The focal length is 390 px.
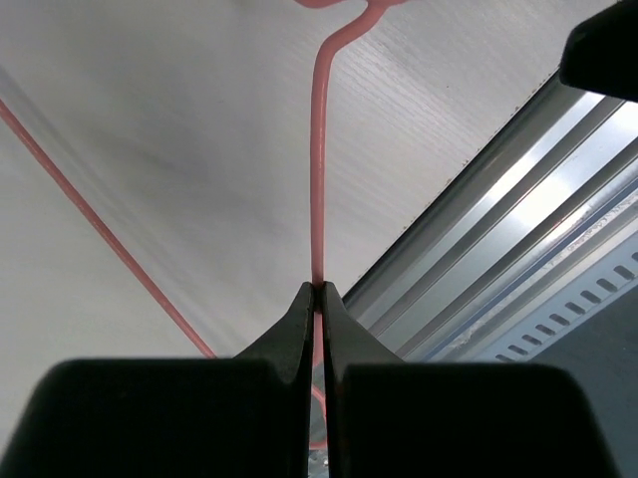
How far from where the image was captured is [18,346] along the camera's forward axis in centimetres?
22.5

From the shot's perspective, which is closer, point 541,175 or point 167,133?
point 167,133

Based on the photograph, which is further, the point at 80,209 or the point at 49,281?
the point at 49,281

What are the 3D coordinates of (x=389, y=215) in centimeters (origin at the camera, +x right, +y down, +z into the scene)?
(3.2, -1.3, 18.9)

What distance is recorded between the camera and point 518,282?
0.22 metres

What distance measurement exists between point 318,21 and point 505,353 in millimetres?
229

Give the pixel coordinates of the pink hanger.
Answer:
(317, 149)

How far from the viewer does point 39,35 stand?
13.4 cm

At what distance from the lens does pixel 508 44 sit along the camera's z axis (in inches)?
5.76

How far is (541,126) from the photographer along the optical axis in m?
0.17

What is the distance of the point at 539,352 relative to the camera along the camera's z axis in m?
0.26

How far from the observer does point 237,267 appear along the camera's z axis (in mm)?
202

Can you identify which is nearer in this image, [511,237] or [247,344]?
[511,237]

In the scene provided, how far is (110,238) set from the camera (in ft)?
0.61

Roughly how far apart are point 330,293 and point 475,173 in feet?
0.32

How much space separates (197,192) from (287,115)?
54 millimetres

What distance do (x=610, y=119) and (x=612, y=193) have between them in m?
0.04

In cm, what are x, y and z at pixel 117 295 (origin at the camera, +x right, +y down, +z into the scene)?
(-11.0, 2.8, 20.8)
